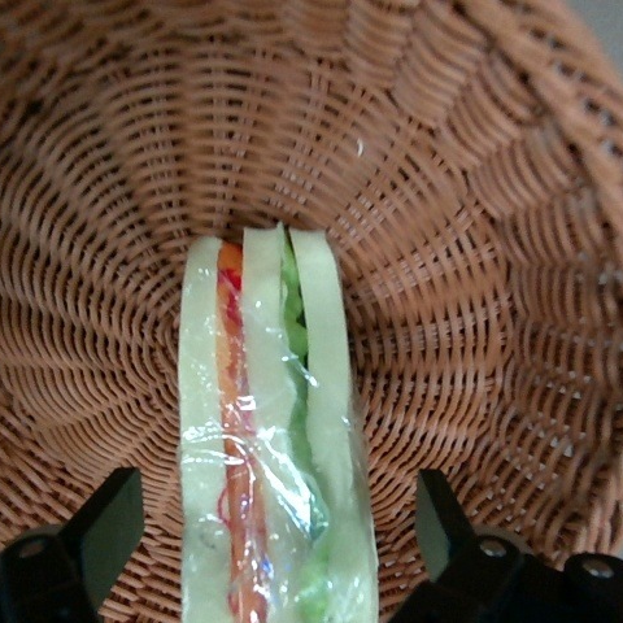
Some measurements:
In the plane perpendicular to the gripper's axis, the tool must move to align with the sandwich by 0 cm to the left and 2 cm up.
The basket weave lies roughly 10 cm from the fingertips.
